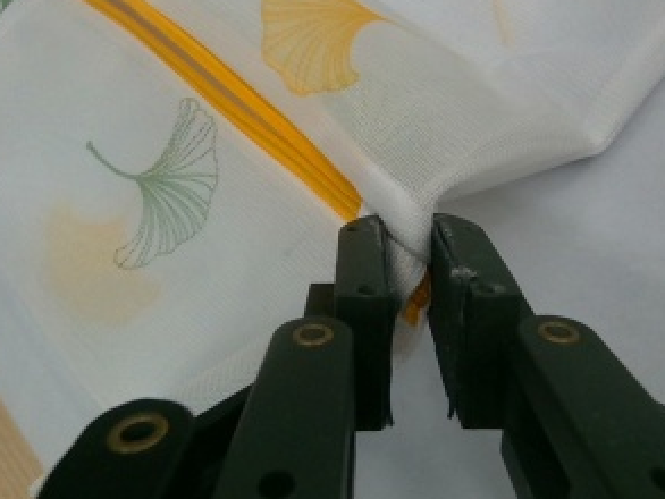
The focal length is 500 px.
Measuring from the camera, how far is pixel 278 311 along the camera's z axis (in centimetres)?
13.2

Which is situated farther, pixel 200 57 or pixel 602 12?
pixel 200 57

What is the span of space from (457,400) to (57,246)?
15.0 centimetres

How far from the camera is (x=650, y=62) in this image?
12.5 centimetres

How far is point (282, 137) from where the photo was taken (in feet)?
0.49

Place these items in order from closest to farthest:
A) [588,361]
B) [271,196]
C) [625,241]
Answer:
[588,361] → [625,241] → [271,196]

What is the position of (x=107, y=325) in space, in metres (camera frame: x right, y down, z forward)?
(-0.069, 0.024, 0.161)

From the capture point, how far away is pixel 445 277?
8.5cm

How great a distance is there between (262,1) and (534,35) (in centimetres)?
9.2

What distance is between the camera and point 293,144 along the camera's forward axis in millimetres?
148

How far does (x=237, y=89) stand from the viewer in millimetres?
164

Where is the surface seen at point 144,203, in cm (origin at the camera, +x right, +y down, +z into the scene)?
(-6.1, -1.5, 16.7)

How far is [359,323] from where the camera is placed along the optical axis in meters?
0.08

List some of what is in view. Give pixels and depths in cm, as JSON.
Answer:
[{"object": "orange strip", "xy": [239, 96], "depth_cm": 16.4}]

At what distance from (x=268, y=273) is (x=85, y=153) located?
92 millimetres

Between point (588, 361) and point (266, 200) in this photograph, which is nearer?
point (588, 361)

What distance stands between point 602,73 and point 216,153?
115 millimetres

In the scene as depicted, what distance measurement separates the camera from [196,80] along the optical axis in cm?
17.3
